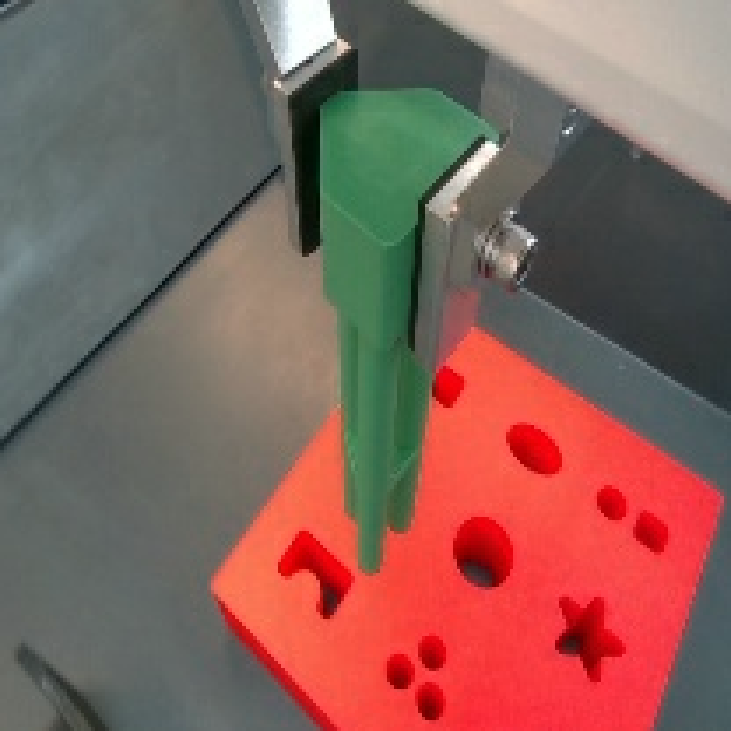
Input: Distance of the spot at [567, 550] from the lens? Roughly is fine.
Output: The camera is 33 cm from the spot at [567, 550].
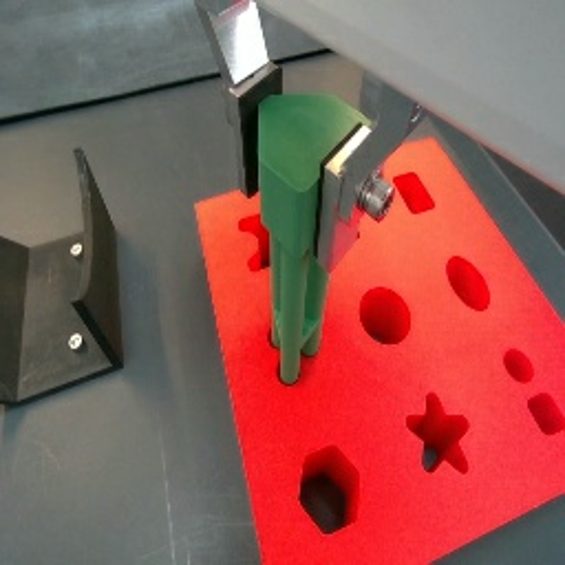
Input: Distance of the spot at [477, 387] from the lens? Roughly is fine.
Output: The camera is 22 cm from the spot at [477, 387].
